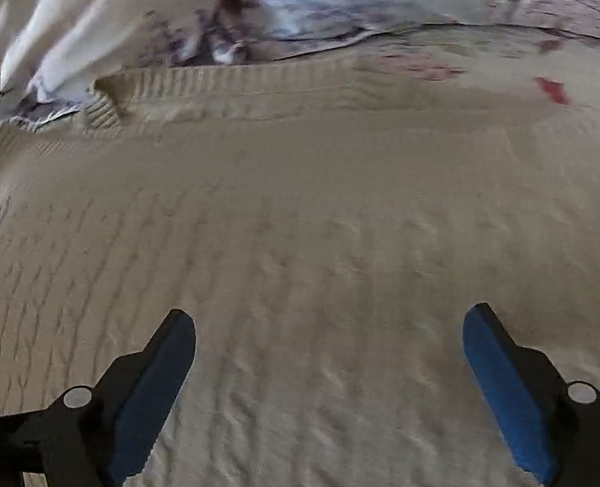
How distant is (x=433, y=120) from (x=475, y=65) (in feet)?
0.20

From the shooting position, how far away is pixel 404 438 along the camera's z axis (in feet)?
0.41

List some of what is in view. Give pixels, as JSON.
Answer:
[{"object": "cream cable-knit sweater", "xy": [331, 251]}]

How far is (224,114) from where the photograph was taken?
22.7cm

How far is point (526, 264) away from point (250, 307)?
4.45 inches

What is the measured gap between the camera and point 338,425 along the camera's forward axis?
0.440 ft

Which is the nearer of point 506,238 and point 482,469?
point 482,469

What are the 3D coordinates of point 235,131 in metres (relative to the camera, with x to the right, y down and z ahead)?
(-0.037, -0.062, 0.219)

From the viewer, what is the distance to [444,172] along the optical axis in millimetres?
175

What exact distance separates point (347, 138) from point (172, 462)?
0.547ft

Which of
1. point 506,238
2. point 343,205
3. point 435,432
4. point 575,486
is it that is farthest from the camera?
point 343,205

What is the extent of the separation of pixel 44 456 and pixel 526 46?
30.0 centimetres

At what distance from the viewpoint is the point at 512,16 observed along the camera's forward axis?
0.20 m

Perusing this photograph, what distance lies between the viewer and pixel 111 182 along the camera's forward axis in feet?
0.72

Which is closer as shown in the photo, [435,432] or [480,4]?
[435,432]

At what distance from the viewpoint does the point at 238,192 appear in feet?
0.65

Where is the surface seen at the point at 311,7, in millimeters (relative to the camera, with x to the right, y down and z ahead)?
(5, -146, 223)

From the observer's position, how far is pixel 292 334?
155mm
